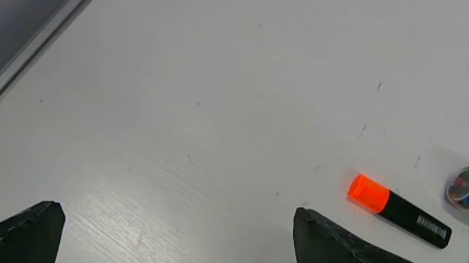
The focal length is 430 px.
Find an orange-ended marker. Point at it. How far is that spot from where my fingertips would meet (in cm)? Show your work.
Where the fingertips would meet: pixel (175, 215), depth ~ 14.9 cm
Orange-ended marker: pixel (371, 195), depth ~ 39.9 cm
Forward = object depth - fingertip depth = 39.9 - 14.9 = 25.0 cm
Right of the fingertips ~ 17.3 cm
Down from the fingertips ~ 1.0 cm
Distance = sqrt(forward**2 + right**2 + down**2) = sqrt(25.0**2 + 17.3**2 + 1.0**2) = 30.4 cm
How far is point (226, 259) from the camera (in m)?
0.38
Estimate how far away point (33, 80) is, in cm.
40.2
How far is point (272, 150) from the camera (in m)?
0.41
